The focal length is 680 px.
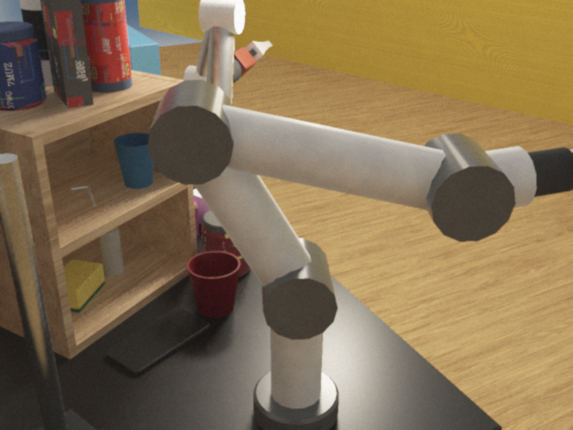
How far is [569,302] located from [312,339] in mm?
1810

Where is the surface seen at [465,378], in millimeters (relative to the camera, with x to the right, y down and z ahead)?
(525, 480, 2009)

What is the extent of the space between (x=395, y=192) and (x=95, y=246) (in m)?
0.75

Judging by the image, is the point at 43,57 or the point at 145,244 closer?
the point at 43,57

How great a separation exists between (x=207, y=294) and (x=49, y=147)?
381 millimetres

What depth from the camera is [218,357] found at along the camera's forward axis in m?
1.02

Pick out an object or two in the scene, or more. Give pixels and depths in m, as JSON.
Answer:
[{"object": "cylinder", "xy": [111, 253], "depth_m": 1.175}, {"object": "sponge", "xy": [82, 282], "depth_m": 1.102}, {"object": "cup", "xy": [134, 159], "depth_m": 1.093}]

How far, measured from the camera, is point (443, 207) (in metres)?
0.69

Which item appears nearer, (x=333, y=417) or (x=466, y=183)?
(x=466, y=183)

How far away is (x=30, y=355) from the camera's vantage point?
0.77 meters

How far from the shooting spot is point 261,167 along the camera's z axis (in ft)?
2.34

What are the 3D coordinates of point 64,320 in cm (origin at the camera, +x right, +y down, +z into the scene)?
(-32.0, 15.2, 98.7)

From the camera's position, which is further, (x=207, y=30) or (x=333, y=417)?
(x=207, y=30)

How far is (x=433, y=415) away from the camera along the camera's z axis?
91.5 cm

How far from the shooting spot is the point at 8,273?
1014 mm

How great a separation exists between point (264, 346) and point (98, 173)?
42.1 cm

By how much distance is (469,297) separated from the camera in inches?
94.05

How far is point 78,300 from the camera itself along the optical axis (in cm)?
108.7
